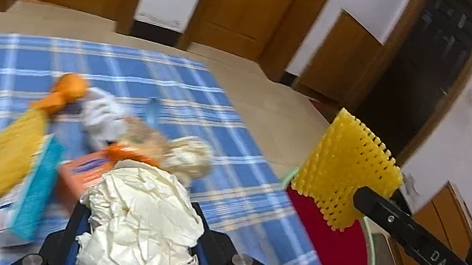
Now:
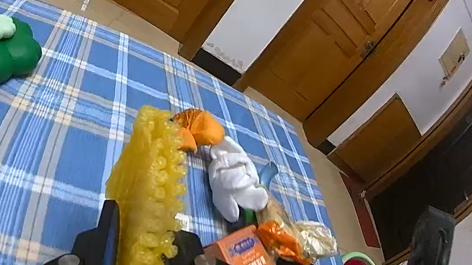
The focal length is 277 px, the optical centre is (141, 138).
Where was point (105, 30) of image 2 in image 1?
out of view
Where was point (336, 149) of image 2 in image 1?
[298, 78]
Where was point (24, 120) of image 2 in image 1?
out of view
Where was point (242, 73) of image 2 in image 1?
[182, 31]
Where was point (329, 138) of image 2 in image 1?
[288, 69]
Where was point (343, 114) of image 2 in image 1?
[294, 43]
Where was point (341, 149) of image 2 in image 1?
[303, 77]
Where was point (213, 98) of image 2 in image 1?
[103, 61]
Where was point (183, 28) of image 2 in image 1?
[113, 6]
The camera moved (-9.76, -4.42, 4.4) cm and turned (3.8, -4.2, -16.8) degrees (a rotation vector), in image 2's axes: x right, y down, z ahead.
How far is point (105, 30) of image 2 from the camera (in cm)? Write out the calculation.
Match in image 1: out of view, so can't triangulate
Estimated depth ≈ 35.2 cm
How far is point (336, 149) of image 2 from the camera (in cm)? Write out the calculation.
Match in image 1: (298, 78)
Lens distortion: too large to triangulate
Estimated depth ≈ 202.0 cm
